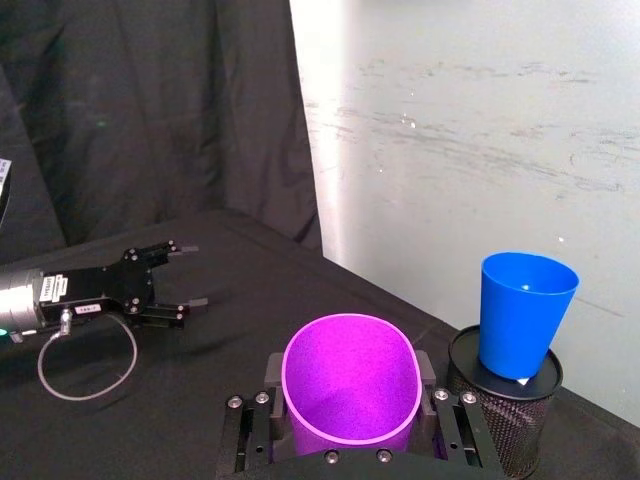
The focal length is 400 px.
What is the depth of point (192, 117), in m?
0.825
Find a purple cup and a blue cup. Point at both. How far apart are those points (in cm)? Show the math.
Purple cup: at (352, 389), depth ≈ 17.8 cm
Blue cup: at (530, 280), depth ≈ 30.8 cm
Gap in the image plane ≈ 15.6 cm
Depth gap = 30.8 - 17.8 = 13.0 cm
Distance = sqrt(gap in the image plane^2 + depth gap^2) = sqrt(15.6^2 + 13.0^2) = 20.3 cm
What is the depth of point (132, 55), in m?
0.723
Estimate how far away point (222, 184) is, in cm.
91.7
